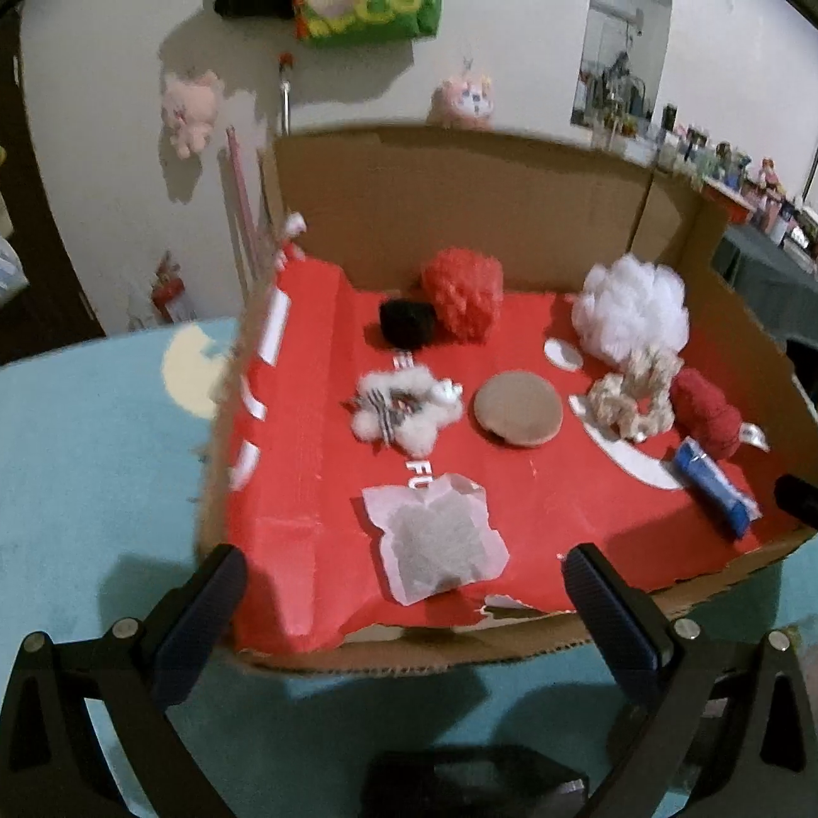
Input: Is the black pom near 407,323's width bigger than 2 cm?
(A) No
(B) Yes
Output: (B)
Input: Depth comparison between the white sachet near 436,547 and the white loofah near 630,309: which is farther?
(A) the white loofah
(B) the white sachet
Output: (A)
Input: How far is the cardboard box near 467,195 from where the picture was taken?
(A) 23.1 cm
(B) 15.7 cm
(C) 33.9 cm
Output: (A)
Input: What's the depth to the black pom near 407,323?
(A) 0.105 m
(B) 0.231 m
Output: (B)
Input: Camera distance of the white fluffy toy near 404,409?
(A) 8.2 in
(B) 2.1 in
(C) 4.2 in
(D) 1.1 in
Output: (A)
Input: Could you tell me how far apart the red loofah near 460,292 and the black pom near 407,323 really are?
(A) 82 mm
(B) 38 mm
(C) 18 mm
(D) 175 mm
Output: (B)
